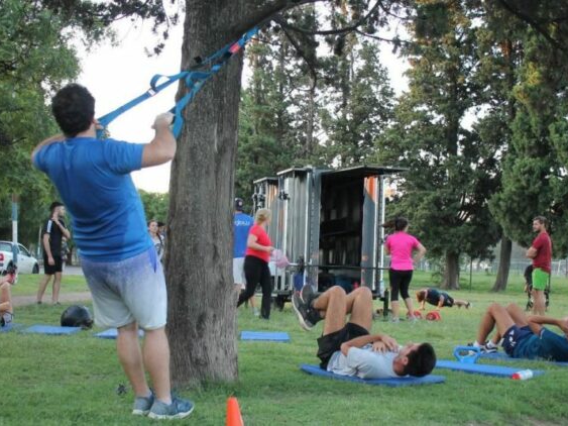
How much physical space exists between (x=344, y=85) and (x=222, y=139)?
5184mm

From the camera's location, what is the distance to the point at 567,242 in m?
32.1

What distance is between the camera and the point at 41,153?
15.6 feet

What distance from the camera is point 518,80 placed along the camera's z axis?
32.6 meters

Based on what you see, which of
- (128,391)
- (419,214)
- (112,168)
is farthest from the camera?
(419,214)

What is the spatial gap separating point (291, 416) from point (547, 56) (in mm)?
6328

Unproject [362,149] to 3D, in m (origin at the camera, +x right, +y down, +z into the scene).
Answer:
(4.59, -3.67, 44.79)

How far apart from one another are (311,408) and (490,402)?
5.03 ft

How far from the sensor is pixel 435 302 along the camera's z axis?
16289 millimetres

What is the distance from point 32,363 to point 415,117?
109 feet

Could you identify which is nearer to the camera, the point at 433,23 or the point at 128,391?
the point at 128,391

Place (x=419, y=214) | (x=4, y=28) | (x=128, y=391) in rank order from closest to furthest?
(x=128, y=391), (x=4, y=28), (x=419, y=214)

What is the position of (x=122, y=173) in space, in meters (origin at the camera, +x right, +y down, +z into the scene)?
(-0.95, -0.23, 4.54)

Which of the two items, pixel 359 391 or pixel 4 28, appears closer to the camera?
pixel 359 391

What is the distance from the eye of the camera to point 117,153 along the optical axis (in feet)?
14.8

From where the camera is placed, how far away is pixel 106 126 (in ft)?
16.5

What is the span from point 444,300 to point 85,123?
42.3ft

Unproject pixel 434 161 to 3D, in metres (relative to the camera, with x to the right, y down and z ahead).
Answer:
(7.51, -2.60, 38.38)

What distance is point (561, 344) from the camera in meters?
8.30

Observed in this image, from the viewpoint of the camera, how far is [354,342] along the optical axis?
6.89 metres

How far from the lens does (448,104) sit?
3728 cm

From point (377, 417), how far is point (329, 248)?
39.7 feet

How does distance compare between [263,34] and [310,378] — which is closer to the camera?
[310,378]
